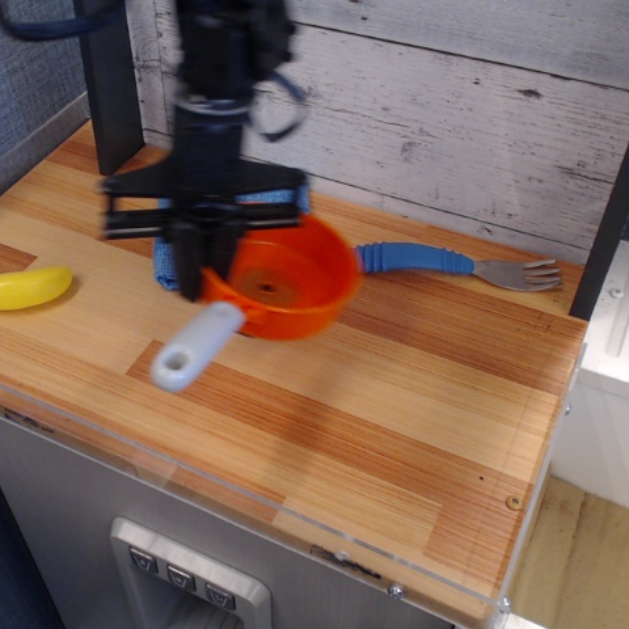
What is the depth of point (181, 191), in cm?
37.5
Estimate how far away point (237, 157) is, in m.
0.37
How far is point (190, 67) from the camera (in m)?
0.35
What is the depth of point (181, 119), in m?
0.37
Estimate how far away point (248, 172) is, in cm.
39.5
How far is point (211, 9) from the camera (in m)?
0.34
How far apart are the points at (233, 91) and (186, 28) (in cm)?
3.2
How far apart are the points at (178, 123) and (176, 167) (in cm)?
2.5
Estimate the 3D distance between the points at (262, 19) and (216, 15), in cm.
2.2
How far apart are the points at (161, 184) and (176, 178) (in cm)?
0.9
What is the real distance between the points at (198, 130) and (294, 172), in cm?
6.2
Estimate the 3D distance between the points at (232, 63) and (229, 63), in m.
0.001
